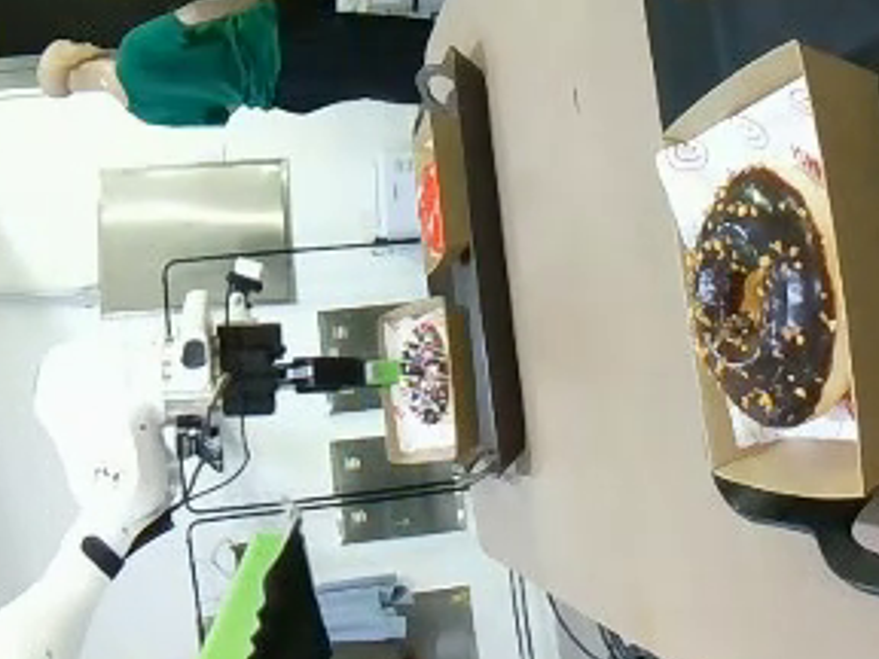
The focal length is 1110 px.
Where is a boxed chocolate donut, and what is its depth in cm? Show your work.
Pixel: (779, 184)
Edges: (756, 62), (832, 495)
Span in the image = √((832 − 756)² + (495 − 62)²) = 440 px
Physical span ≈ 14.5 cm
Distance from the camera = focal length × physical span ÷ span in the image = 1110 × 14.5 ÷ 440 = 36.6 cm
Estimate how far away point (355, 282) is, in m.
4.29
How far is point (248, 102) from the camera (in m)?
2.95
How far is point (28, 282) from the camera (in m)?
3.91
